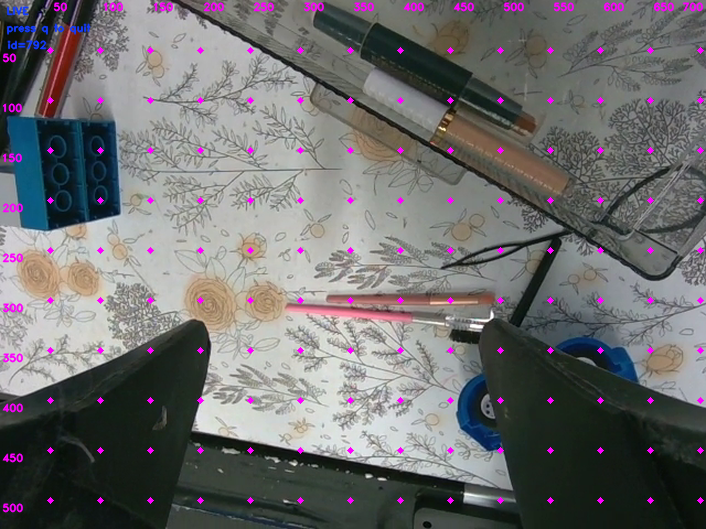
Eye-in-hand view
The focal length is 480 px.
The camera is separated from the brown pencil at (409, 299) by 298 millimeters.
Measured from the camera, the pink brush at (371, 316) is 307 millimeters away.
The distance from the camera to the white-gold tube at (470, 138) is 213 millimeters.
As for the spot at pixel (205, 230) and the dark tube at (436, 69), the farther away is the spot at pixel (205, 230).
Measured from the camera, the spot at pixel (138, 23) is 296 millimeters away.
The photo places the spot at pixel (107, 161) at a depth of 320 millimeters.
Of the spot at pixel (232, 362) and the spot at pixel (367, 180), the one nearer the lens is the spot at pixel (367, 180).
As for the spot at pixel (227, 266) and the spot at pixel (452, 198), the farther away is the spot at pixel (227, 266).
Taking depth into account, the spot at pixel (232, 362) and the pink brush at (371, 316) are 113 millimeters apart.
